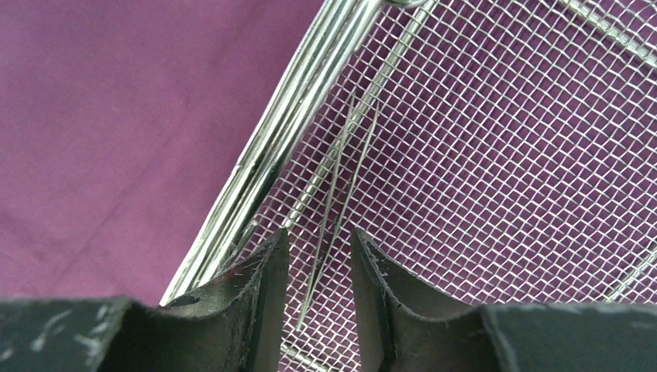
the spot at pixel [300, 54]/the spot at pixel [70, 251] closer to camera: The spot at pixel [300, 54].
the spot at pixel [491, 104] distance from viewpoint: 14.9 cm.
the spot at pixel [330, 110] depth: 15.3 cm.
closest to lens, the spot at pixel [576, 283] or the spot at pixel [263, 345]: The spot at pixel [263, 345].
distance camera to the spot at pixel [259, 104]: 15.3 cm.
